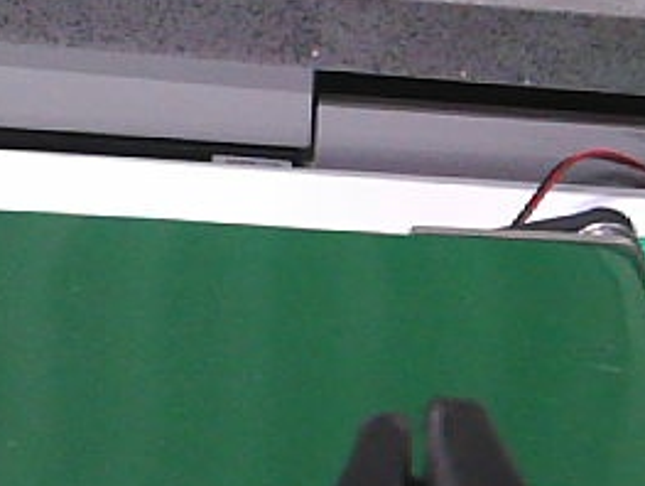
camera-to-green conveyor belt seen at <126, 376> distance: 31.8 cm
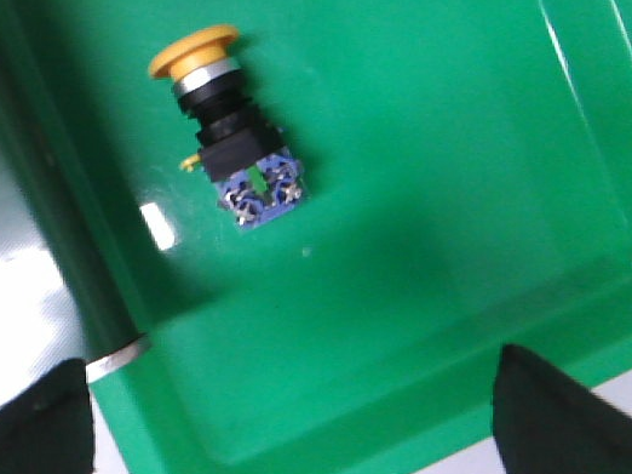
camera-to-button seen at <227, 129> distance: 23.1 cm
